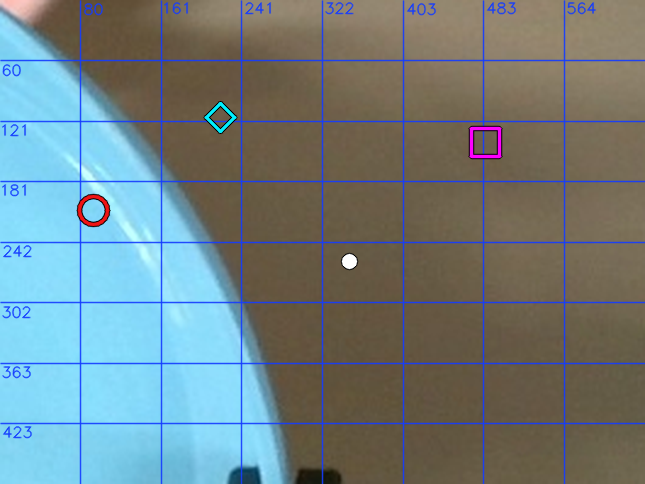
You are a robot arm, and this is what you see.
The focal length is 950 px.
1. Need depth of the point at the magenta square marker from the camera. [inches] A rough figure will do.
about 12 inches
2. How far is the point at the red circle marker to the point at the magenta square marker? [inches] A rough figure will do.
about 6 inches
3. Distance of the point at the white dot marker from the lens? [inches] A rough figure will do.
about 13 inches
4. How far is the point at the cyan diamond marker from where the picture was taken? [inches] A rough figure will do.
about 12 inches
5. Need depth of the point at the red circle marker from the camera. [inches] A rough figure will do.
about 7 inches
